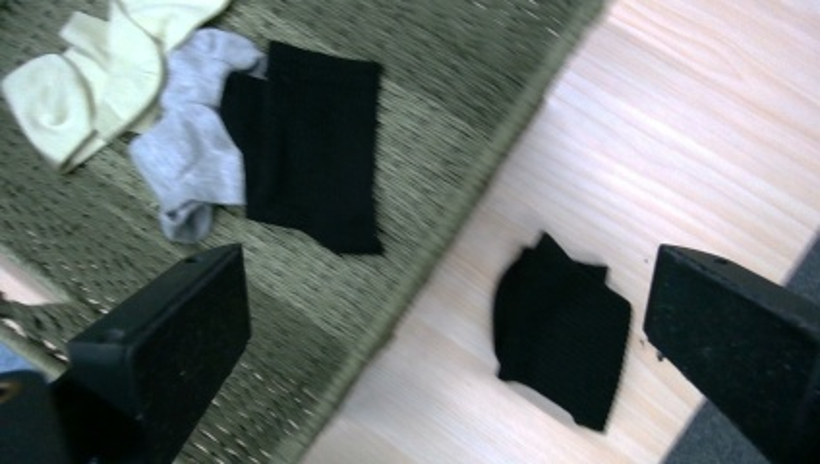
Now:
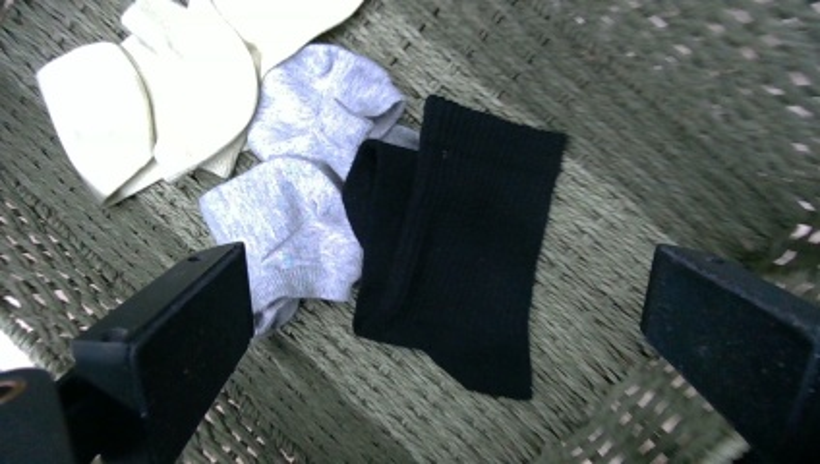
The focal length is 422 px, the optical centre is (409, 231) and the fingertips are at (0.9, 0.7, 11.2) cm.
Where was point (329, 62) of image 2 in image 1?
[211, 41]
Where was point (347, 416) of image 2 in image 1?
[260, 299]
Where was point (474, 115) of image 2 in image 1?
[305, 52]
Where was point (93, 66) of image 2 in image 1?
[44, 74]
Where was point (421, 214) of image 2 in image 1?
[274, 120]
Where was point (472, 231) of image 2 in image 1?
[318, 133]
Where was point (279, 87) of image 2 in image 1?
[178, 63]
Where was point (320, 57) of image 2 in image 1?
[204, 38]
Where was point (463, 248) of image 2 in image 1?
[313, 146]
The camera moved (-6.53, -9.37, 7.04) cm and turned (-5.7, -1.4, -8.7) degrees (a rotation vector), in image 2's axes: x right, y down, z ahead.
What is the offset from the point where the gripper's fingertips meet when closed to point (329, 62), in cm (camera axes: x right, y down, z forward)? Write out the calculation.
Match in image 1: (211, 41)
Lens distortion: small
Corrected for the turn = (211, 41) rotated by (5.7, 1.4, 8.7) degrees = (248, -39)
Parallax in y = -39 - 62 = -101 px
Pixels from centre = -39 - 231 = -270 px
Depth = (focal length * move down - pixels from centre * move ahead) / parallax = (422 * (-9.37) - (-270) * 7.04) / (-101) = (-3954.14 - (-1900.8)) / (-101) = -2053.34 / (-101) = 20.3 cm
Right of the camera = (x - centre x) * depth / focal length = (329 - 409) * 20.3 / 422 = -3.8 cm
Down from the camera = (y - centre y) * depth / focal length = (62 - 231) * 20.3 / 422 = -8.1 cm
Offset = (right, down, depth) - fingertips = (-3.8, -8.1, 20.3) - (0.9, 0.7, 11.2) = (-4.7, -8.8, 9.1) cm
Between the fingers? no
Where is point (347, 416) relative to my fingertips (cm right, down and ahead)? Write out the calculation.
Match in image 1: (260, 299)
Lens distortion: small
Corrected for the turn = (260, 299) rotated by (5.7, 1.4, 8.7) degrees = (267, 234)
Parallax in y = 234 - 416 = -182 px
Pixels from centre = 234 - 231 = 3 px
Depth = (focal length * move down - pixels from centre * move ahead) / parallax = (422 * (-9.37) - 3 * 7.04) / (-182) = (-3954.14 - 21.12) / (-182) = -3975.26 / (-182) = 21.8 cm
Right of the camera = (x - centre x) * depth / focal length = (347 - 409) * 21.8 / 422 = -3.2 cm
Down from the camera = (y - centre y) * depth / focal length = (416 - 231) * 21.8 / 422 = 9.6 cm
Offset = (right, down, depth) - fingertips = (-3.2, 9.6, 21.8) - (0.9, 0.7, 11.2) = (-4.1, 8.9, 10.6) cm
Between the fingers? no
